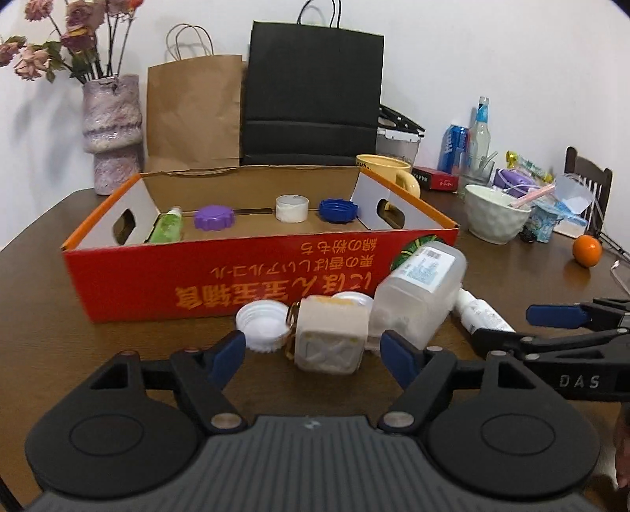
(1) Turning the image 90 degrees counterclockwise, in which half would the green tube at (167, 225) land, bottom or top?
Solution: Bottom.
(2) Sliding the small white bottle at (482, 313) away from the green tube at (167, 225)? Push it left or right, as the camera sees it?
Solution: Right.
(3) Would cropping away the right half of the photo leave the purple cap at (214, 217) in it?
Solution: Yes.
